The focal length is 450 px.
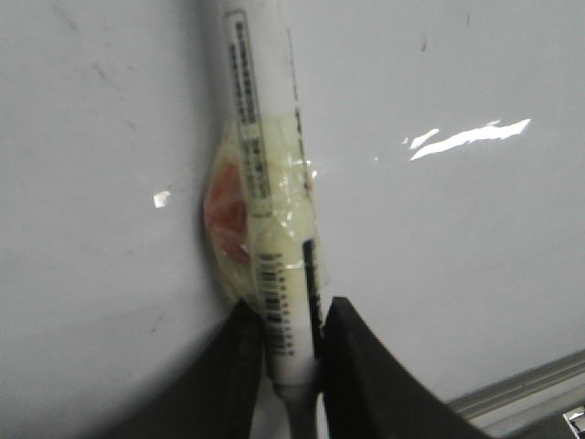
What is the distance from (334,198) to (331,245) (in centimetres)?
1.3

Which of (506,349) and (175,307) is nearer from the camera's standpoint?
(175,307)

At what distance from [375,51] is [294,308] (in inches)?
2.96

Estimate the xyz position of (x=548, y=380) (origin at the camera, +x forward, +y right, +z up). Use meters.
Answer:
(0.161, 0.091, -0.063)

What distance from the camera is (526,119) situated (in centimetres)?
14.8

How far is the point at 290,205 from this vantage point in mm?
96

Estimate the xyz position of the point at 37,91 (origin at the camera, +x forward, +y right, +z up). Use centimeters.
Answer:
(9.9, -5.5, 2.4)

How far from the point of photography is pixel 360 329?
0.325ft

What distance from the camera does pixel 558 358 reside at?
0.163m

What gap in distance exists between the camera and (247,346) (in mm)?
93

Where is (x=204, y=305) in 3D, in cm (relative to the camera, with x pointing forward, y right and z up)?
(11.6, -2.3, -2.7)

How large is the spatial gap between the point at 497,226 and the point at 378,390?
0.089 metres

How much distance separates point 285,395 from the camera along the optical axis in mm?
99

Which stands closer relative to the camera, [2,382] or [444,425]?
[444,425]

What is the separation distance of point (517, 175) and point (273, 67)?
0.311 feet

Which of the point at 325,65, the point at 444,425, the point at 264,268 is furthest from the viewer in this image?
the point at 325,65

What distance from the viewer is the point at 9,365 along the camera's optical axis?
0.333ft

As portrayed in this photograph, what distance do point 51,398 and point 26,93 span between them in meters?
0.069

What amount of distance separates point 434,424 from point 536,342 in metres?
0.110

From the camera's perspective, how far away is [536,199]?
0.500 ft

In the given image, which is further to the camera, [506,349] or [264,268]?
[506,349]

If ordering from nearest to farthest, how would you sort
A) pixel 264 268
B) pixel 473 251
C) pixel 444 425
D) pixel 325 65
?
1. pixel 444 425
2. pixel 264 268
3. pixel 325 65
4. pixel 473 251

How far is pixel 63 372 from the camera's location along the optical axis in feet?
0.347
